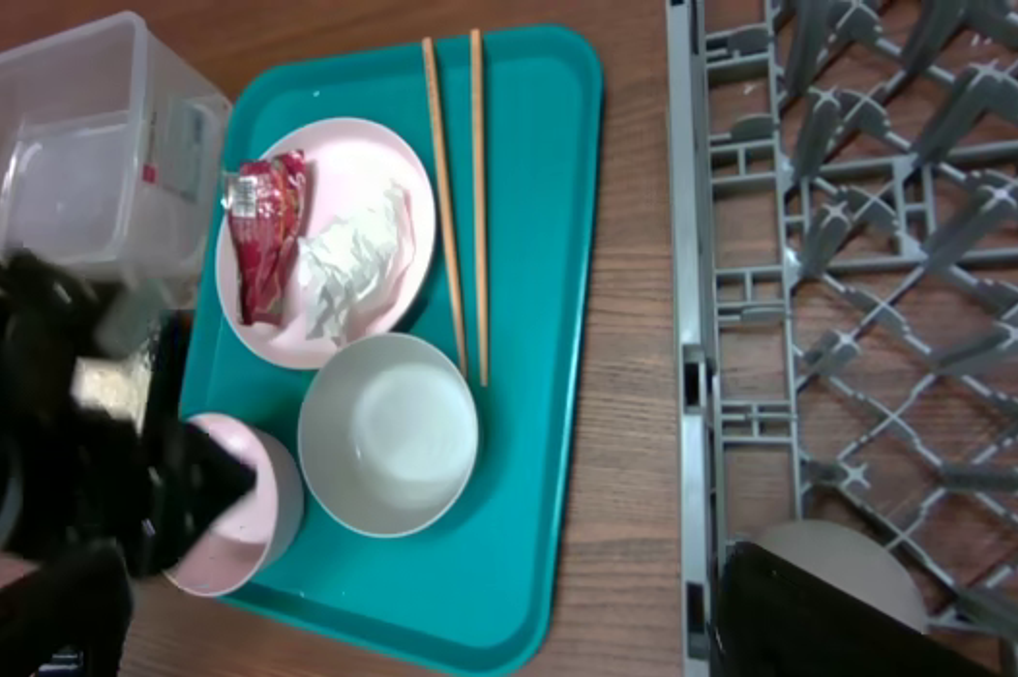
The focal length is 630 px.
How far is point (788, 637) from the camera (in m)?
0.077
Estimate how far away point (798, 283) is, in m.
0.334
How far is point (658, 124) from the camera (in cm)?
38.3
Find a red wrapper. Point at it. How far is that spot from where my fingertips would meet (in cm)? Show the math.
Where the fingertips would meet: at (418, 575), depth ≈ 9.5 cm
Red wrapper: at (264, 229), depth ≈ 47.0 cm
Ahead = object depth - fingertip depth = 47.0 - 9.5 = 37.5 cm
Right of the fingertips ≈ -11.6 cm
Down from the fingertips ≈ -12.2 cm
Distance = √(ahead² + right² + down²) = √(37.5² + (-11.6)² + (-12.2)²) = 41.1 cm
